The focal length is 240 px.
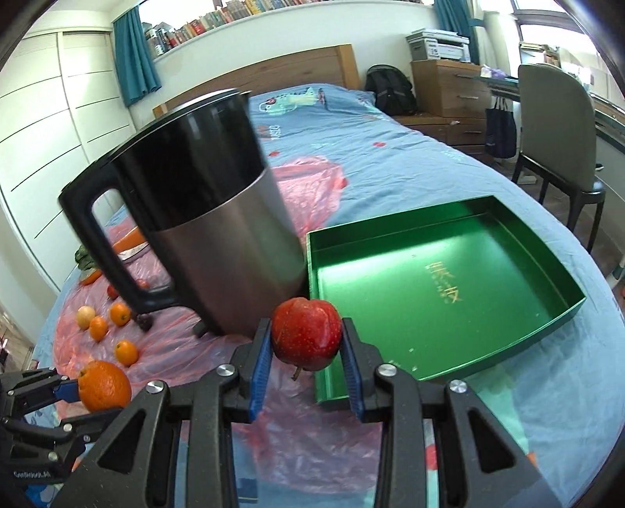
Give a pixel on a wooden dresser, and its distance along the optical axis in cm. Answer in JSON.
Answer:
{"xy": [449, 90], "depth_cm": 105.1}

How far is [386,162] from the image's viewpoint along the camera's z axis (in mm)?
516

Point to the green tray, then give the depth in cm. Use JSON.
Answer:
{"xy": [441, 296], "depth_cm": 22.6}

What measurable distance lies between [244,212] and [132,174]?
0.311 ft

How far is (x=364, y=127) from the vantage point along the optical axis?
85.4 centimetres

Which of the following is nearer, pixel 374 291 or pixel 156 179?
pixel 156 179

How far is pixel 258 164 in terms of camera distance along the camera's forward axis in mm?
179

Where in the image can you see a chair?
[558,129]

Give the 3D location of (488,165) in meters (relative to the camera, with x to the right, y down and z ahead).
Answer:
(1.420, -0.749, 1.346)

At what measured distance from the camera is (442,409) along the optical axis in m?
0.062

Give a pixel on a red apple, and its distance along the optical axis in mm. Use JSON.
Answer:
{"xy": [306, 332], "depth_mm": 100}

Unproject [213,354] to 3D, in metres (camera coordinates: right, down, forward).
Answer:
(-0.096, 0.097, 0.228)

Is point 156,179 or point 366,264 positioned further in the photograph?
point 366,264

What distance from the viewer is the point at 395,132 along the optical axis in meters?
0.745

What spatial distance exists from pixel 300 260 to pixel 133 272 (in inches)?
15.87

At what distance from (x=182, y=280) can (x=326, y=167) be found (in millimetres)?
456

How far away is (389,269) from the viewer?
276 millimetres

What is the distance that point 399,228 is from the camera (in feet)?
1.037

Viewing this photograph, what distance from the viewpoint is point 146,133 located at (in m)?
0.115

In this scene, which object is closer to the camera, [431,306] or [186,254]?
[186,254]

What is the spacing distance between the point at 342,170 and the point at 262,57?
57.85 inches
